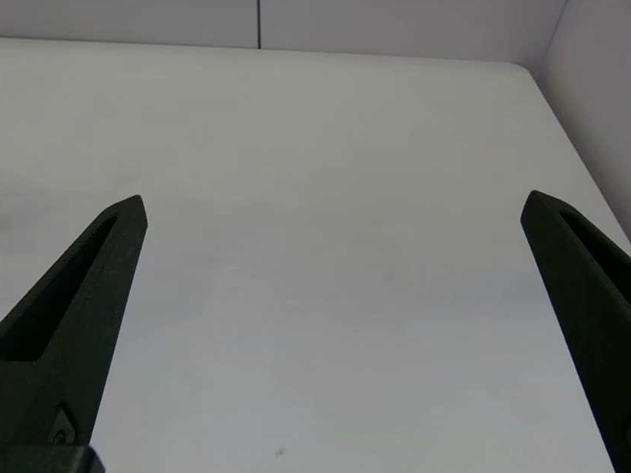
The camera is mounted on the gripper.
What's the depth to pixel (538, 133) in meters? A rough figure will do.
Answer: approx. 0.58 metres
What's the depth to pixel (520, 255) in meters? A rough figure will do.
Answer: approx. 0.43 metres
What's the depth to pixel (590, 285) in meters? A rough figure will do.
Answer: approx. 0.10 metres
